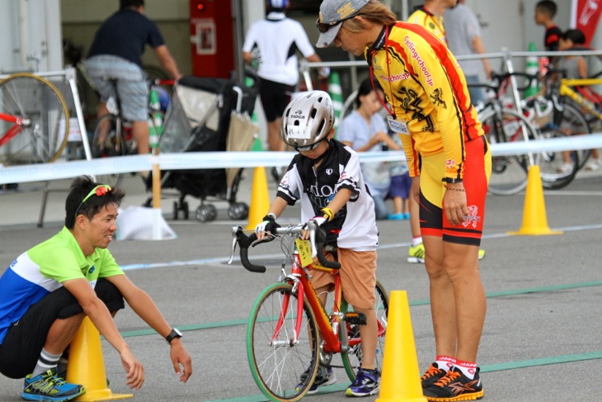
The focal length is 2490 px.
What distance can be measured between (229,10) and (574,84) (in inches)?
664

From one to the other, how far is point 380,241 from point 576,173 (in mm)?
7811

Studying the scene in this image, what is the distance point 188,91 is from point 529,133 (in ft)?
14.0

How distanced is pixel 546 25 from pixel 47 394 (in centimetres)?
2481

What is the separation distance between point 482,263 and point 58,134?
21.7 ft

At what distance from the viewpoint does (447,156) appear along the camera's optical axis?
35.2 feet

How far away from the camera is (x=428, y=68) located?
10.5 metres

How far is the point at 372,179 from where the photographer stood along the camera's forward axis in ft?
80.2

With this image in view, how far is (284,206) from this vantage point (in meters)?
11.4

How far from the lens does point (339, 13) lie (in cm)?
1077

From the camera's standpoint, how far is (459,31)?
2792 cm

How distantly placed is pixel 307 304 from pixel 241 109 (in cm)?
1384

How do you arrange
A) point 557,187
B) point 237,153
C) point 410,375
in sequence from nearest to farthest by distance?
point 410,375 < point 237,153 < point 557,187

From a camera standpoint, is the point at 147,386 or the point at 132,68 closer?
the point at 147,386

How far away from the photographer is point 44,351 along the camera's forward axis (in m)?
11.2

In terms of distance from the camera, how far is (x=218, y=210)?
90.8ft

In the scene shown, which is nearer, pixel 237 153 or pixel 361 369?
pixel 361 369

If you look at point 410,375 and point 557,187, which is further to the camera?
point 557,187

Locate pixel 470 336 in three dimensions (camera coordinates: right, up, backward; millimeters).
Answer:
(753, -601, -11055)

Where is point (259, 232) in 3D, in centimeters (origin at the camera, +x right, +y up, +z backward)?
(-18, -13, -1047)

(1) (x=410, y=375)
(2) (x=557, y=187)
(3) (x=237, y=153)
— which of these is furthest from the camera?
(2) (x=557, y=187)

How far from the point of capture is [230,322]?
1495cm

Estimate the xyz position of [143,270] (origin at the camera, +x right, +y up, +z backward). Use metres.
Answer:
(-1.22, -0.53, -19.16)
